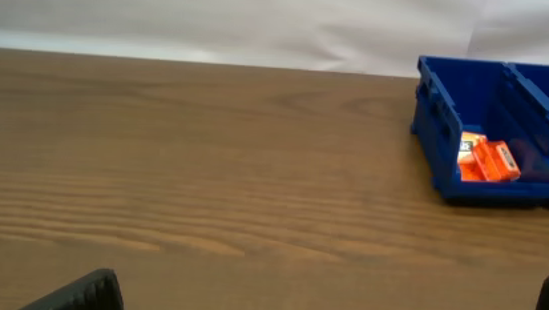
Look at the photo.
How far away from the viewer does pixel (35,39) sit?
Approximately 64.6 cm.
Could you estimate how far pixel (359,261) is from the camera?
It's 32.4 cm away.
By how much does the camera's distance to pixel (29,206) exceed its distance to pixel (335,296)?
I'd say 7.5 cm.
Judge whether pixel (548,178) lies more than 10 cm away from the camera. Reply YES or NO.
YES
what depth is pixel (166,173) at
It's roughly 41.4 cm from the lens.
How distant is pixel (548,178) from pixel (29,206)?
Roughly 43.8 cm in a straight line.
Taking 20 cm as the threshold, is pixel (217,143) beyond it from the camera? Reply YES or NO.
YES
